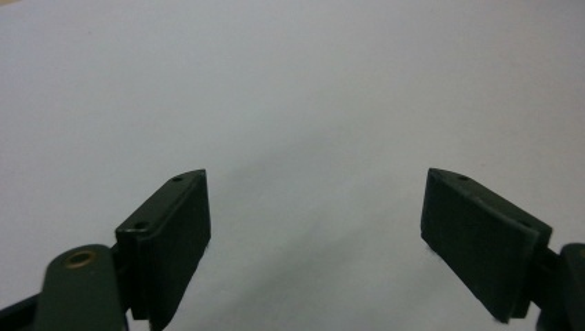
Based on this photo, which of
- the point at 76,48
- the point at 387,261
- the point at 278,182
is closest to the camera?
the point at 387,261

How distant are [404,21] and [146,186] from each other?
8.78 inches

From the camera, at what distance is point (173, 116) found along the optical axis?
7.45 inches

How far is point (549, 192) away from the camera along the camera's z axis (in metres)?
0.15

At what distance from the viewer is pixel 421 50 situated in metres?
0.21

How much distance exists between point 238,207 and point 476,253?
10.7 cm

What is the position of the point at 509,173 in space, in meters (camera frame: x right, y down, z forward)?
(0.113, 0.004, 0.155)

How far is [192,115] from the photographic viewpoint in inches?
7.44

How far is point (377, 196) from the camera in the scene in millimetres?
151

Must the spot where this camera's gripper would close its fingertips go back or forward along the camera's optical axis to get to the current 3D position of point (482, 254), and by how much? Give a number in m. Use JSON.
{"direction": "back", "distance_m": 0.041}

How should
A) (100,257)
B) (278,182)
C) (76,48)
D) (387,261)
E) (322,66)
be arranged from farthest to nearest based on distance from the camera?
(76,48), (322,66), (278,182), (387,261), (100,257)

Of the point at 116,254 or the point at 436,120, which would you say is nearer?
the point at 116,254

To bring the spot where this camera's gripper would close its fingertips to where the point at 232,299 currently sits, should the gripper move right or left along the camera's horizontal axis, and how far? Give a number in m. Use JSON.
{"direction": "left", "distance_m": 0.035}

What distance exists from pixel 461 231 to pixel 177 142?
0.15 metres

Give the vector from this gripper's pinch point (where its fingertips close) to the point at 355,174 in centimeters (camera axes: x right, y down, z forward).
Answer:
(2.4, -0.3, 4.5)

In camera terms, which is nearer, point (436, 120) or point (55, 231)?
point (55, 231)

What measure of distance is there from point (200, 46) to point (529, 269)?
0.24m

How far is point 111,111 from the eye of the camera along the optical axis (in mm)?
194

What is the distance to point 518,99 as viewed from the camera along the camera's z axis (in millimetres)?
184

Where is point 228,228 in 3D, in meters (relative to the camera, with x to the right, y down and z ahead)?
(-0.031, 0.030, 0.146)

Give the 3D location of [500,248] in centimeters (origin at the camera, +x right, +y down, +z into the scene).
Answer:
(4.7, 1.9, 6.7)

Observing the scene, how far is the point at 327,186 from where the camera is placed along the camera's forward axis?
15.5 centimetres

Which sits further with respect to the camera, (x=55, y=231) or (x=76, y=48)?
(x=76, y=48)

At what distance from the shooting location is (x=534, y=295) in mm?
64

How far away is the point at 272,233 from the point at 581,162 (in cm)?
16.6

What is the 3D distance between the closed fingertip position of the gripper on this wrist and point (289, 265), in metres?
0.04

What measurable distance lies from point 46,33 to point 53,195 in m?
0.17
